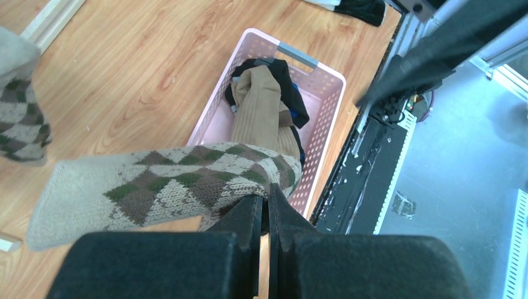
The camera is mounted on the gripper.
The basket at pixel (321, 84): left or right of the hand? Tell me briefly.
That's right.
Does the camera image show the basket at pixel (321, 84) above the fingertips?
Yes.
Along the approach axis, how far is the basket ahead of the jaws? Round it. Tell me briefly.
Roughly 14 in ahead of the tips.
